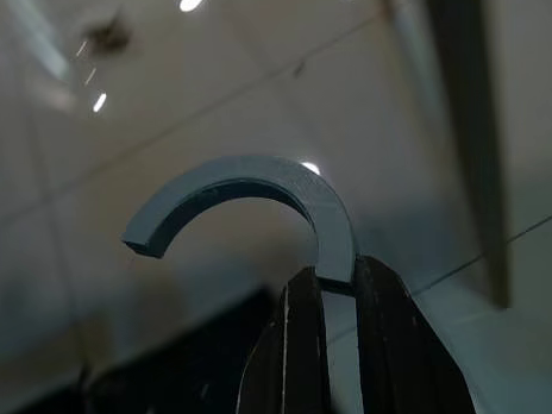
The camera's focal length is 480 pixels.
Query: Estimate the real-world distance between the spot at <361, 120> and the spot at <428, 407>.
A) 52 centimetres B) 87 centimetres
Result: B) 87 centimetres
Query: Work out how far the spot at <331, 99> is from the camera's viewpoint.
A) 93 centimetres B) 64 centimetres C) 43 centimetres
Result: A) 93 centimetres
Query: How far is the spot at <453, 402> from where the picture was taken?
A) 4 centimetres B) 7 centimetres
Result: B) 7 centimetres
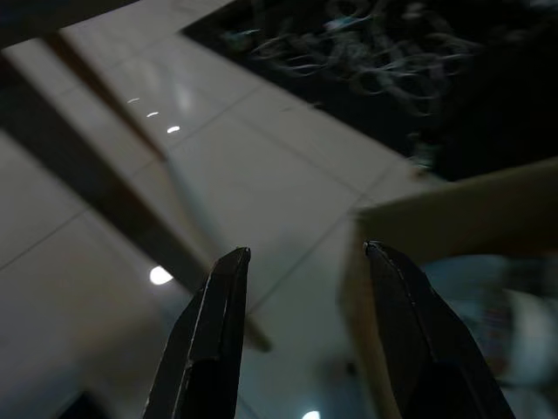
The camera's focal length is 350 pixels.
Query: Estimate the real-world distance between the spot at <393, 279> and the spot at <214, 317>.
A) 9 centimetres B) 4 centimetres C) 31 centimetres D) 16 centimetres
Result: B) 4 centimetres
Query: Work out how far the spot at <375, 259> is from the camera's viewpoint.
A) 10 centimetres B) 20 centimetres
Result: A) 10 centimetres
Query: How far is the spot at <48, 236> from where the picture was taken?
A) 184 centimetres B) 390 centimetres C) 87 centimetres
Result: C) 87 centimetres
